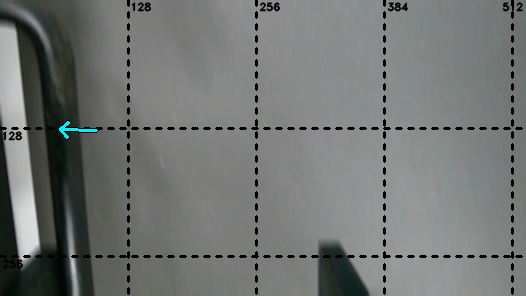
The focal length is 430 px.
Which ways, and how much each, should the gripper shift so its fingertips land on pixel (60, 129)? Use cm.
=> left: 3.6, then up: 6.0, then back: 3.4
